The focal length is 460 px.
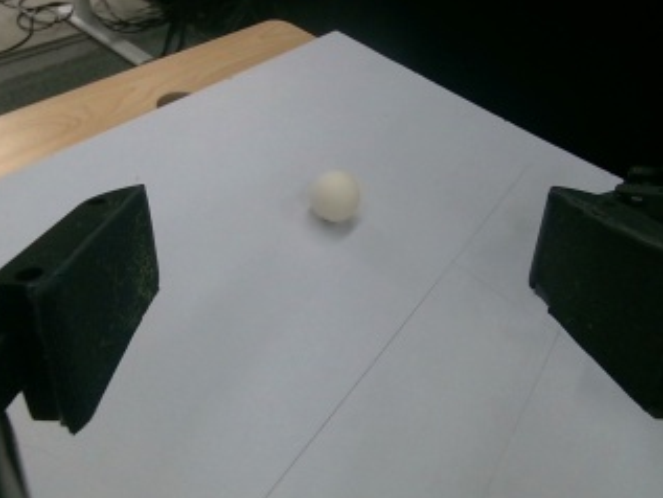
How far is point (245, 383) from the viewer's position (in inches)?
10.53

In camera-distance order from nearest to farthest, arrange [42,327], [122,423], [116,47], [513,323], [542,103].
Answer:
[42,327] < [122,423] < [513,323] < [542,103] < [116,47]

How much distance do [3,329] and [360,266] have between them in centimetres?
29.0

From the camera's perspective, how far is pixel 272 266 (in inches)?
12.94

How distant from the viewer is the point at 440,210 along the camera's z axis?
0.41 m

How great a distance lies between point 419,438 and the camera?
26.8cm

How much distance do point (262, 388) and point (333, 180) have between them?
0.16 meters

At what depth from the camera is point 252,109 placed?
0.45 m

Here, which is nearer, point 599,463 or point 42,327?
point 42,327

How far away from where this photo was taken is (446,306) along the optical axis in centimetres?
33.7

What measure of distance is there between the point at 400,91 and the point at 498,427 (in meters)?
0.39

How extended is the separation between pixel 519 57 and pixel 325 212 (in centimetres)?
92.7

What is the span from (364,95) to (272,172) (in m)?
0.18

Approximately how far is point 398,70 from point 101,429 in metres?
0.51

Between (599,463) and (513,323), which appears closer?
(599,463)

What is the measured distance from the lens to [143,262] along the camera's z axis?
0.294 feet

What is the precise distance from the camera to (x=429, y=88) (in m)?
0.55

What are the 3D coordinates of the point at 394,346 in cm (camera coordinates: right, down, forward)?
(4.2, 6.5, 30.5)

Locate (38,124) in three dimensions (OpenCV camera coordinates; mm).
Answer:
(-274, -117, 412)

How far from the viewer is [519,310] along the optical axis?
34.8 centimetres

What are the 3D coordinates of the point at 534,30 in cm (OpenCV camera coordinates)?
(44.8, -48.3, 101.1)

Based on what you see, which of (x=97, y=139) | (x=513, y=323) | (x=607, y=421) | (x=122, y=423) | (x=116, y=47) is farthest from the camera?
(x=116, y=47)

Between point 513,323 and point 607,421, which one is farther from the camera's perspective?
point 513,323
